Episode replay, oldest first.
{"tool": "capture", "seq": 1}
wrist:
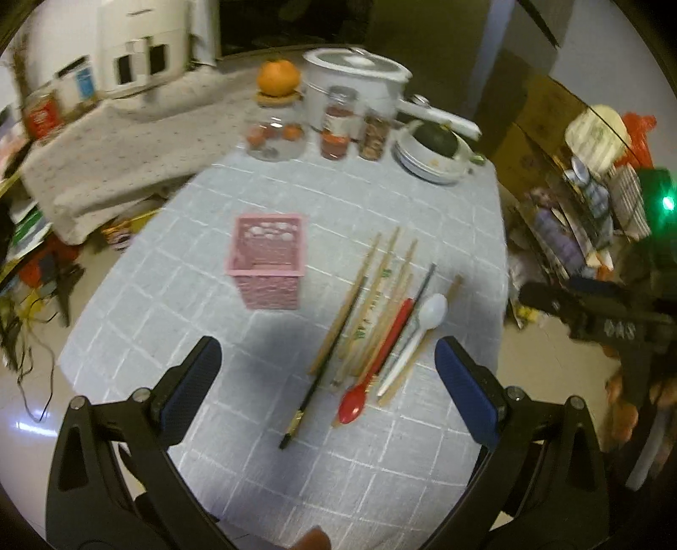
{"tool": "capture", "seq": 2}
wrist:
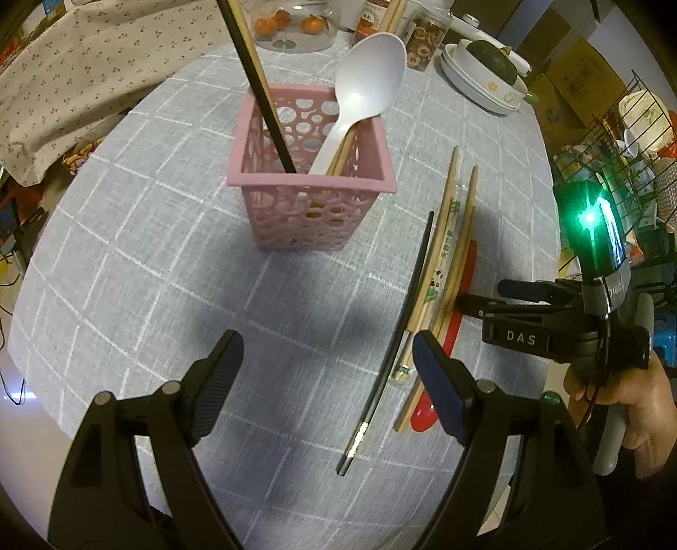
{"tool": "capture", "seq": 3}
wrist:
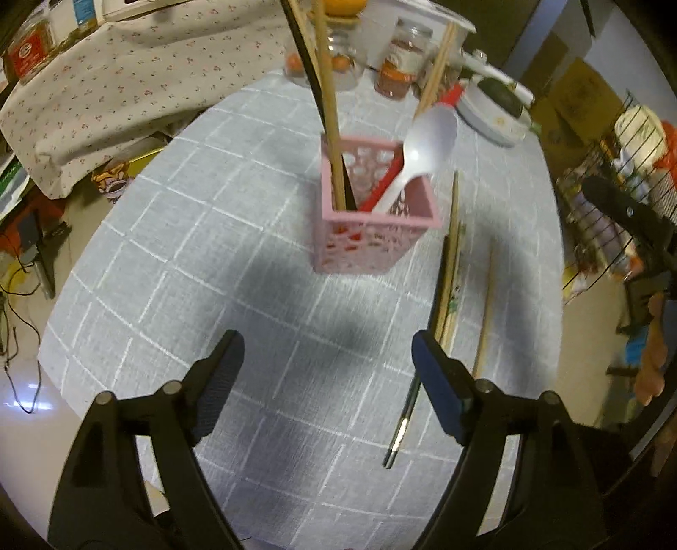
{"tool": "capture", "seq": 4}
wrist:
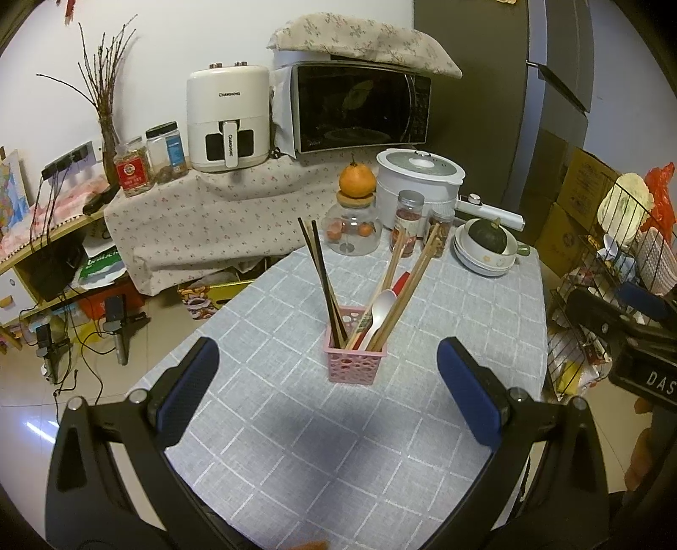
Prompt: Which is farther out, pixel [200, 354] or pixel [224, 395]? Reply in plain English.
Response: Of the two, pixel [200, 354] and pixel [224, 395], the farther is pixel [224, 395].

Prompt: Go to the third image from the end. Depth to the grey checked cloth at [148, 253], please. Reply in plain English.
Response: Measured from the camera, the grey checked cloth at [148, 253] is 0.178 m away.

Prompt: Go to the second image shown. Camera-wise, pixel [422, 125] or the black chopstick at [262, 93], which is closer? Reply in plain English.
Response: Measured from the camera, the closer of pixel [422, 125] and the black chopstick at [262, 93] is the black chopstick at [262, 93].

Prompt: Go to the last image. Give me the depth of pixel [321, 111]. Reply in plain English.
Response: Pixel [321, 111] sits 0.581 m from the camera.

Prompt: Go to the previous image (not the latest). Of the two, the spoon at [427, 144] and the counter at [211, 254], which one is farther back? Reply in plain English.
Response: Of the spoon at [427, 144] and the counter at [211, 254], the more remote from the camera is the counter.

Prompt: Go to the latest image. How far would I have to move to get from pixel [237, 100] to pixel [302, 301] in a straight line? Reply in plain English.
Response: Taking depth into account, pixel [237, 100] and pixel [302, 301] are 0.515 m apart.

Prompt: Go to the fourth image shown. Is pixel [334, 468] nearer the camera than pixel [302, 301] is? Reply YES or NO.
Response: YES.

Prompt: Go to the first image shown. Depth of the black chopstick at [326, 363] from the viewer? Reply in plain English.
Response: Along the camera's viewing axis, the black chopstick at [326, 363] is 0.296 m out.

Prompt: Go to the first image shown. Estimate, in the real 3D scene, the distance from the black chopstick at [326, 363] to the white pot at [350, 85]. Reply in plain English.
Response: Between the black chopstick at [326, 363] and the white pot at [350, 85], the distance is 0.484 m.

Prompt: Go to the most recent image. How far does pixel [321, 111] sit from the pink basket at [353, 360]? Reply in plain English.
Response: Between the pink basket at [353, 360] and pixel [321, 111], the distance is 0.581 m.

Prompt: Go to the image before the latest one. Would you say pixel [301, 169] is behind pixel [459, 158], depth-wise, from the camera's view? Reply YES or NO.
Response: NO.

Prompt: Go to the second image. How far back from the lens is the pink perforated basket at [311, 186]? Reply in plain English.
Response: Seen from the camera, the pink perforated basket at [311, 186] lies at a depth of 0.110 m.

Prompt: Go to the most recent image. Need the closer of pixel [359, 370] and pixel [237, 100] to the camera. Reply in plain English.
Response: Of pixel [359, 370] and pixel [237, 100], the lower depth value goes to pixel [359, 370].

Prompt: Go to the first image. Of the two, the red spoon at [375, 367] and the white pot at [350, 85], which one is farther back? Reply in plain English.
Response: Between the white pot at [350, 85] and the red spoon at [375, 367], the one that lies farther from the camera is the white pot.

